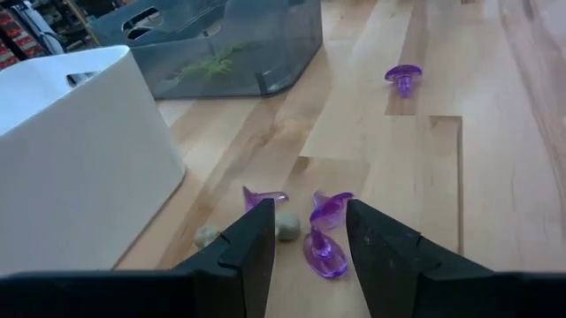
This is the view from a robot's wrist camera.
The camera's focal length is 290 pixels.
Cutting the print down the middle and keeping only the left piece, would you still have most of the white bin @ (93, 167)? yes
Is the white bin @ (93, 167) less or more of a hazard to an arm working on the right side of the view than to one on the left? less
